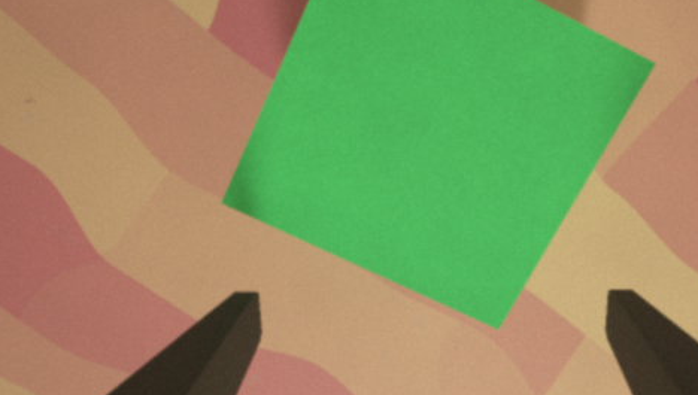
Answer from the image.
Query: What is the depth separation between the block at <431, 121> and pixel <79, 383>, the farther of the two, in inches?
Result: 4 inches
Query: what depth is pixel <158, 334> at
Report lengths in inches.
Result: 7 inches
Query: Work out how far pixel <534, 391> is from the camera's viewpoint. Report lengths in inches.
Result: 7 inches
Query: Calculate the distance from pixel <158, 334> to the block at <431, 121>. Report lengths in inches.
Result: 5 inches
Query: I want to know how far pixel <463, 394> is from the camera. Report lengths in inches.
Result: 7 inches
